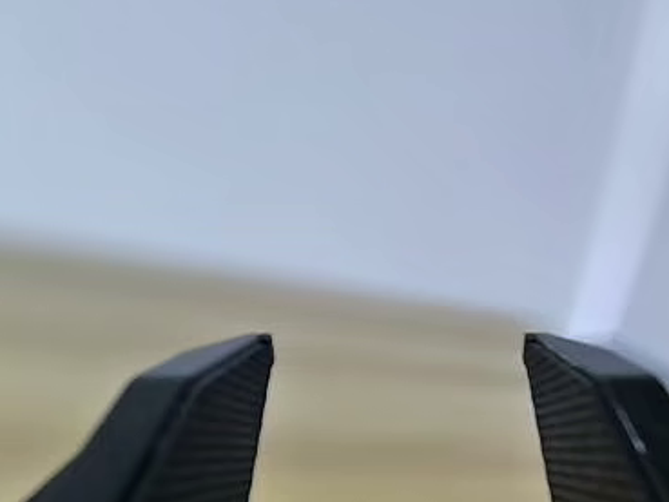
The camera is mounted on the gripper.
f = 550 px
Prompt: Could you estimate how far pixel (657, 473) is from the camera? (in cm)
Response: about 5.8 cm

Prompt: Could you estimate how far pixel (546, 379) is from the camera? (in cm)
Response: about 8.6 cm

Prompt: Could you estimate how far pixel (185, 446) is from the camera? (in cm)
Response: about 6.5 cm

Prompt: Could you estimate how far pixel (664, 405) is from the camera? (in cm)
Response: about 6.6 cm

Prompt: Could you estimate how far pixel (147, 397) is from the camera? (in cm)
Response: about 6.8 cm

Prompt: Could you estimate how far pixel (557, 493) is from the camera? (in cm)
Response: about 8.0 cm

